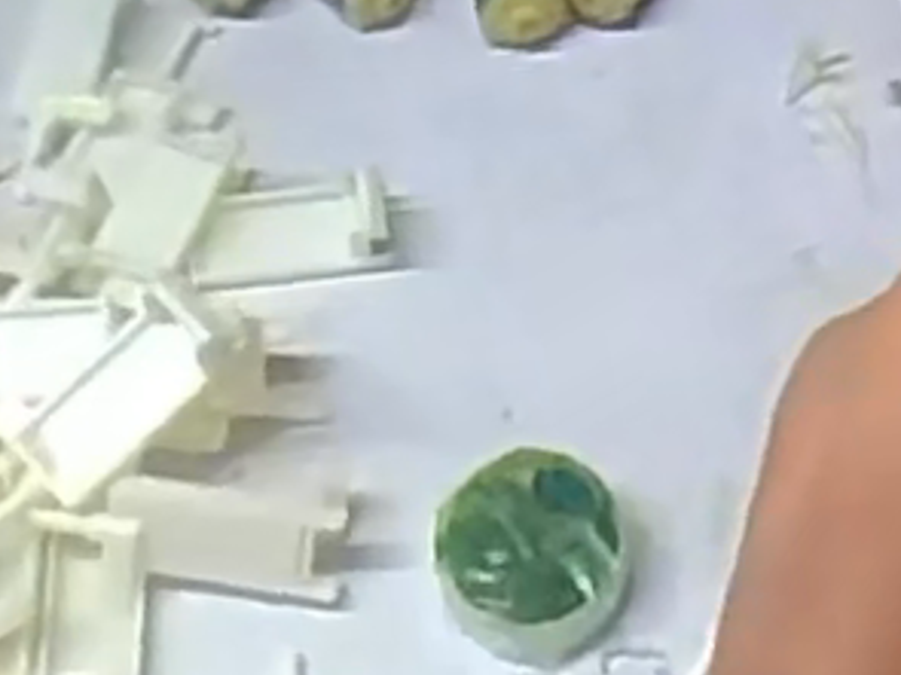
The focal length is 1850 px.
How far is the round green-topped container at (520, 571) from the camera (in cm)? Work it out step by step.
Opposite edges: (531, 447), (531, 667)
Actual size ≈ 3.9 cm
Size in pixels = 667 − 447 = 220 px
Distance = focal length × actual size ÷ size in pixels = 1850 × 3.9 ÷ 220 = 32.8 cm
